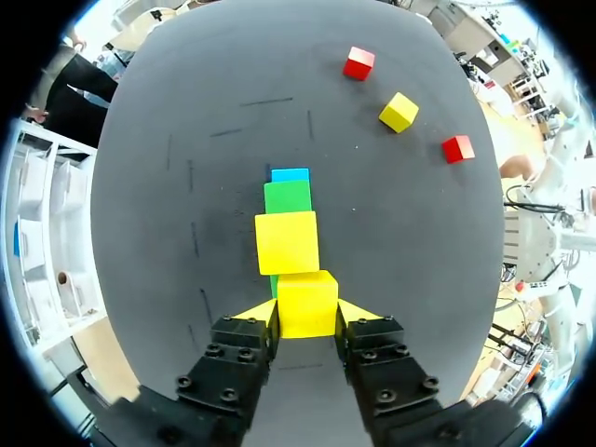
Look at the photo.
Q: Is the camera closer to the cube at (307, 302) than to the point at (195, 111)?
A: Yes.
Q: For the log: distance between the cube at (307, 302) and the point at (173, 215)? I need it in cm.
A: 17.2 cm.
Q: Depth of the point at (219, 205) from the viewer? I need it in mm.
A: 179 mm.
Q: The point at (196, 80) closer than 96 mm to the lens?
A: No.
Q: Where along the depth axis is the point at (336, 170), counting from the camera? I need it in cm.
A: 18.7 cm.
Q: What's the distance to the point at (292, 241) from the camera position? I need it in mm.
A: 96 mm.
